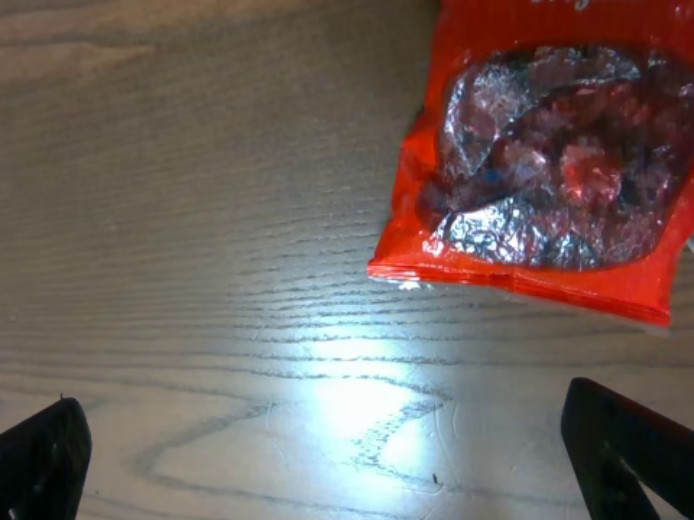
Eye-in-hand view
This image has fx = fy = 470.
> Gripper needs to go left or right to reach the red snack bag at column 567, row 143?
right
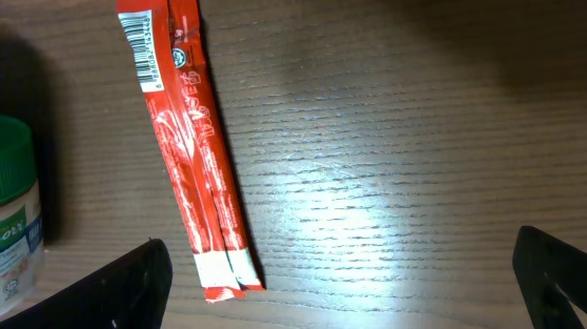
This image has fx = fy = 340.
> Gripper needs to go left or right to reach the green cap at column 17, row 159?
left
